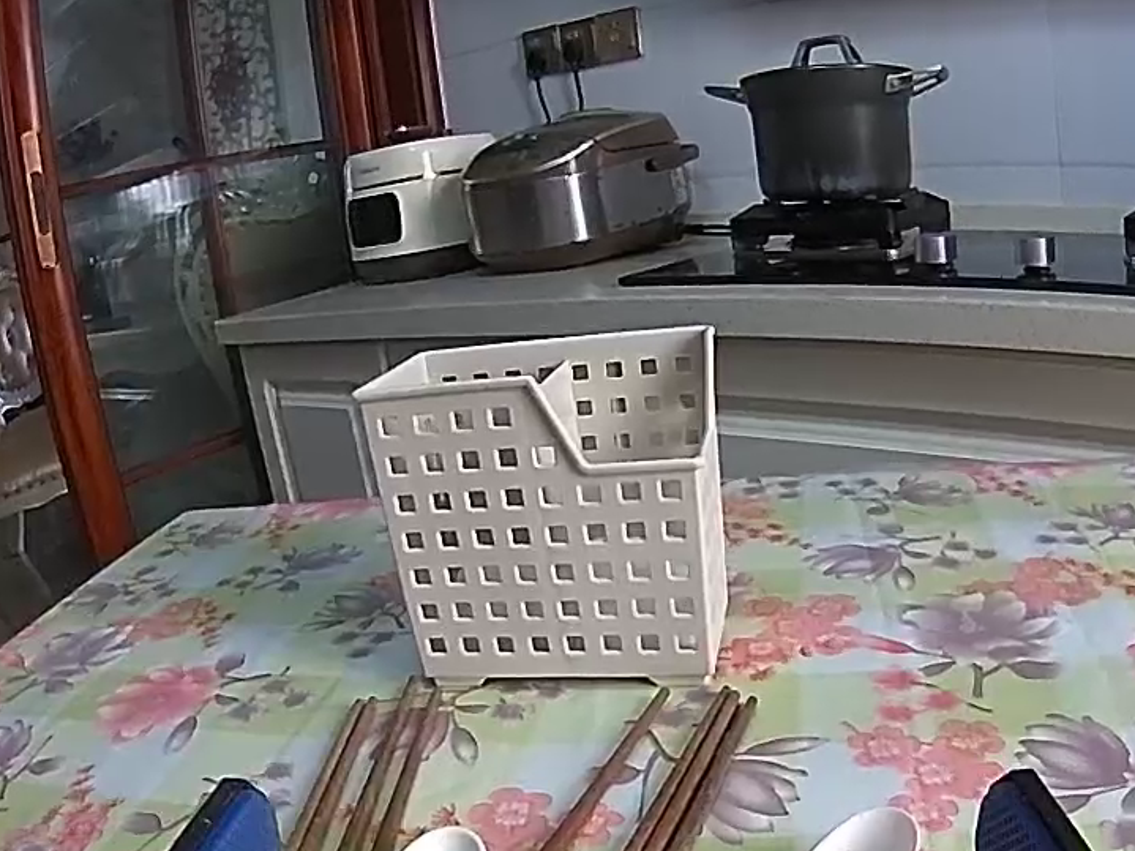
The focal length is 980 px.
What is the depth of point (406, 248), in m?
1.440
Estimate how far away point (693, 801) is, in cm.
35.5
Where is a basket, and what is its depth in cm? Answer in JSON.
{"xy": [548, 479], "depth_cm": 40.5}
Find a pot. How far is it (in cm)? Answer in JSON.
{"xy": [829, 122], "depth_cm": 99.9}
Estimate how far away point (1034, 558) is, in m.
0.516
